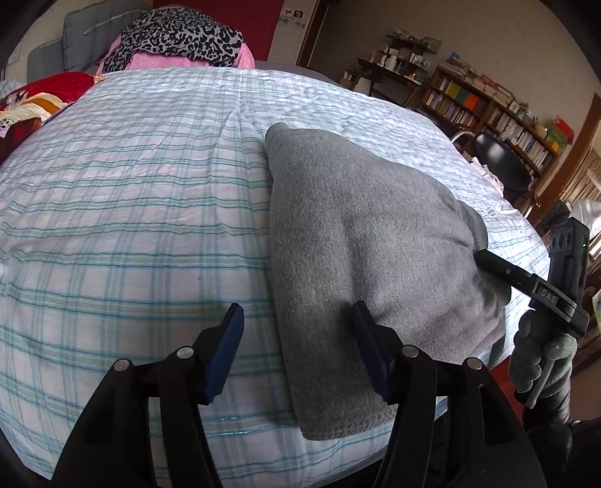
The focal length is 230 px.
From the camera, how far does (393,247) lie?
0.142 m

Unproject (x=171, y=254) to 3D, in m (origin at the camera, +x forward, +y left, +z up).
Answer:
(0.142, 0.087, -0.005)

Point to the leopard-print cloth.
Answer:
(180, 38)

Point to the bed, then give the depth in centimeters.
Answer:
(132,195), 16.9 centimeters

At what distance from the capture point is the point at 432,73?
6.065ft

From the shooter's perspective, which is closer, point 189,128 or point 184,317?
point 184,317

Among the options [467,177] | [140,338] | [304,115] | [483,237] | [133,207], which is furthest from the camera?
[467,177]

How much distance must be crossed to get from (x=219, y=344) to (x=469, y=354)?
0.160 m

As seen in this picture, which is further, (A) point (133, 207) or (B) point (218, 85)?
(B) point (218, 85)

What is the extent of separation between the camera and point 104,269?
0.114 meters

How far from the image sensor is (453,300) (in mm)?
139

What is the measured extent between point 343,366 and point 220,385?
0.058 meters

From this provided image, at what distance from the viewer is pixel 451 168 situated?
49.4 centimetres

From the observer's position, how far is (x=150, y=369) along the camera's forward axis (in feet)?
0.202

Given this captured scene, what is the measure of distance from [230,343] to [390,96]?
3.667 meters

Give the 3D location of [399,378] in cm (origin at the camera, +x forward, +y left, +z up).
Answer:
(6.2, -3.4, -4.3)

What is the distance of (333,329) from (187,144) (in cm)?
26.5

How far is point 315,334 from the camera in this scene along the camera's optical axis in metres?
0.107

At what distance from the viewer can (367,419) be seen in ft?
0.274
